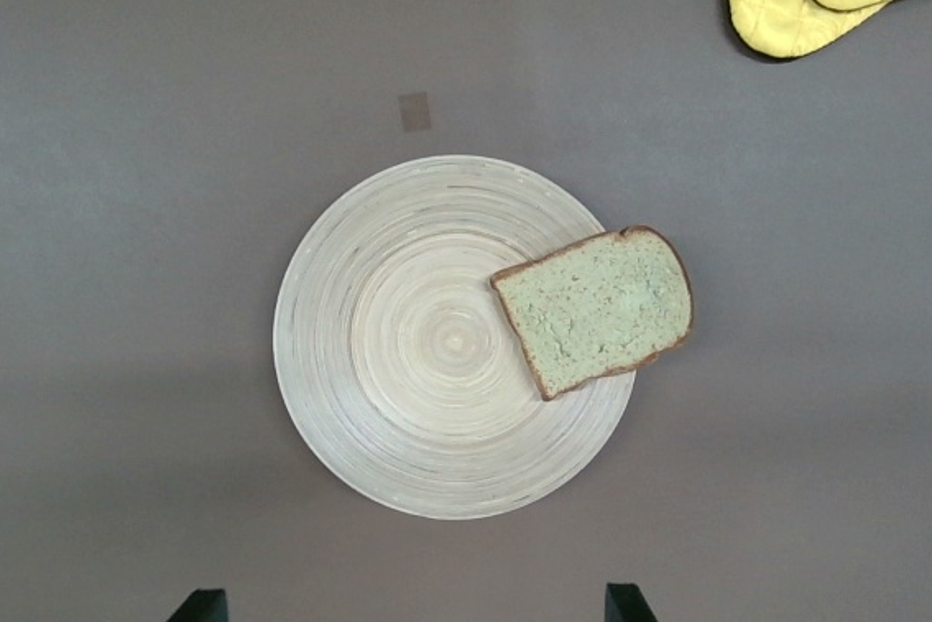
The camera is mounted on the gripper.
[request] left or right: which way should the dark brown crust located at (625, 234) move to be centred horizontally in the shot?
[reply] Left
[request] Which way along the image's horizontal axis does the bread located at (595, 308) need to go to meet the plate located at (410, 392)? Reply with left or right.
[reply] Left
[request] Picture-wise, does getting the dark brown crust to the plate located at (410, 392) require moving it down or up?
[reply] Down
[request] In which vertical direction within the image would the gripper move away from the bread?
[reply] Down
